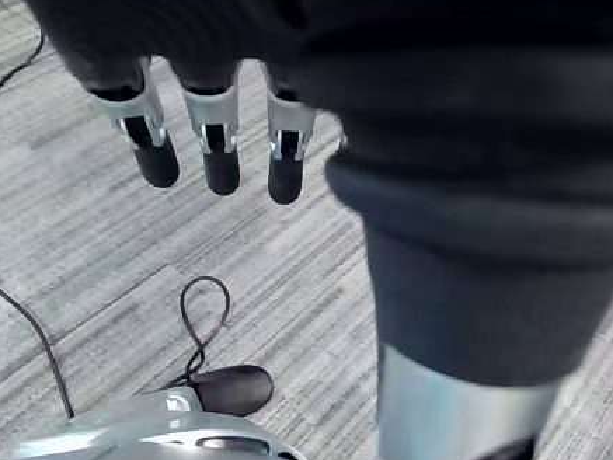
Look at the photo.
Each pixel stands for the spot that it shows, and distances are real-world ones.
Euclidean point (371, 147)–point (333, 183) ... 0.5 in.
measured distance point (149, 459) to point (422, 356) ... 4.7 in.
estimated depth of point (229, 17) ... 2.4 in.
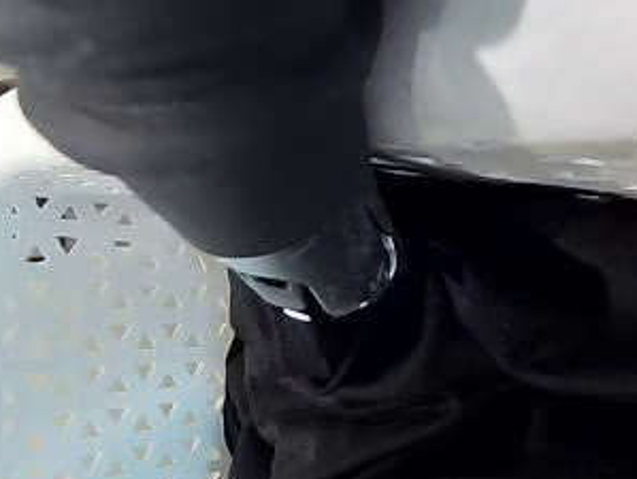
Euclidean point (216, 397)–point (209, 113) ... 6.1 in.
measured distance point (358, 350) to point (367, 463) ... 0.9 in.
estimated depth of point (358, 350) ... 4.9 in.
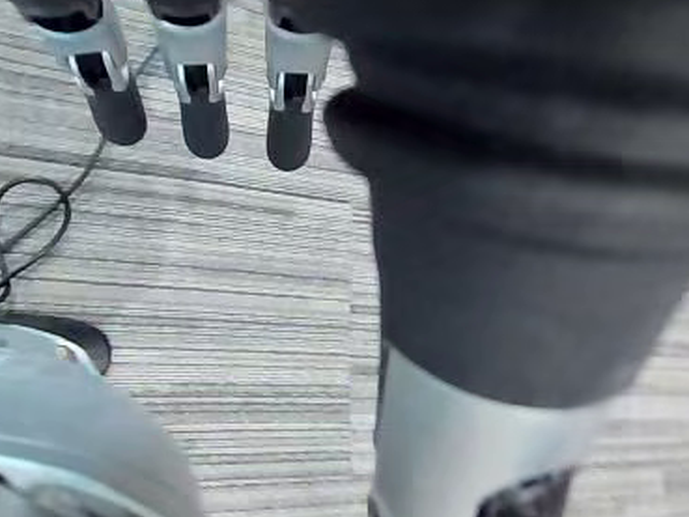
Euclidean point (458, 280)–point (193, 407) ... 20.4 in.
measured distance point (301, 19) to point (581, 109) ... 1.4 in.
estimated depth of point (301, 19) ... 2.7 in.
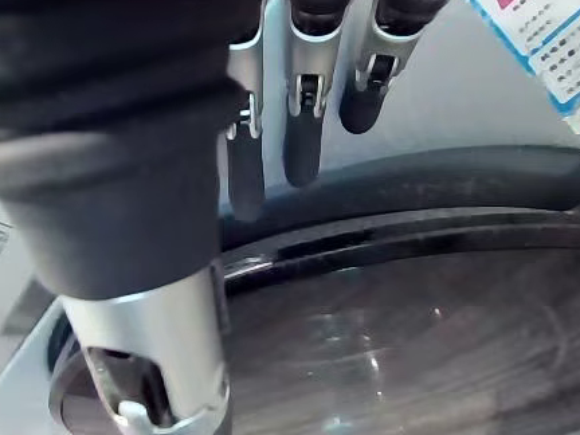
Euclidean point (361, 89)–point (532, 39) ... 1.8 in.
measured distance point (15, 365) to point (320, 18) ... 9.5 in.
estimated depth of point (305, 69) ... 4.4 in.
